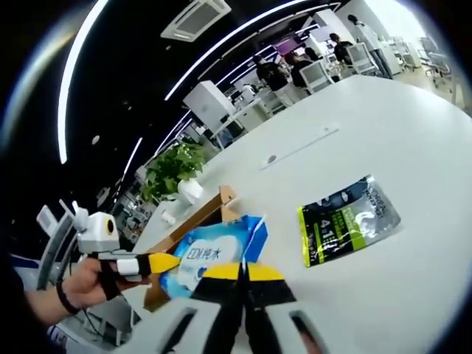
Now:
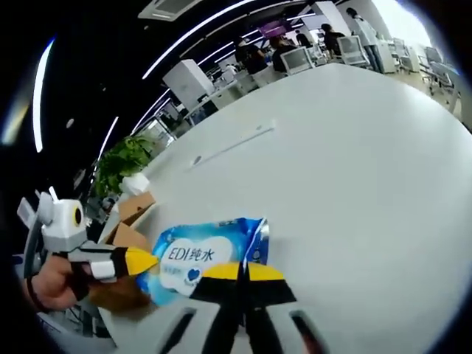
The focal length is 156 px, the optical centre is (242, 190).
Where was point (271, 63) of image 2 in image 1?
[290, 79]
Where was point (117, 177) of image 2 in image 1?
[174, 180]
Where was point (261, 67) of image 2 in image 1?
[282, 84]
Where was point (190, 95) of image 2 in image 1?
[212, 116]
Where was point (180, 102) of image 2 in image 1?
[202, 123]
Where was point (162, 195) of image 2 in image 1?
[237, 191]
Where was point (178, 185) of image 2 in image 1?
[258, 180]
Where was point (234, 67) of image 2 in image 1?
[251, 86]
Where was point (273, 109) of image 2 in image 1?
[327, 116]
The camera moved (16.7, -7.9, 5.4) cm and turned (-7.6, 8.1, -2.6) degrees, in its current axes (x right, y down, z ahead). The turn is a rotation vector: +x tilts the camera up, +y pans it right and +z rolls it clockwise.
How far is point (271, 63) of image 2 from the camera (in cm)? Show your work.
Same point in image 1: (290, 79)
Lens distortion: too large to triangulate
Depth ≈ 191.6 cm
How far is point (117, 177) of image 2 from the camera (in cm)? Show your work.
Same point in image 1: (174, 180)
Lens distortion: too large to triangulate
Depth ≈ 51.0 cm
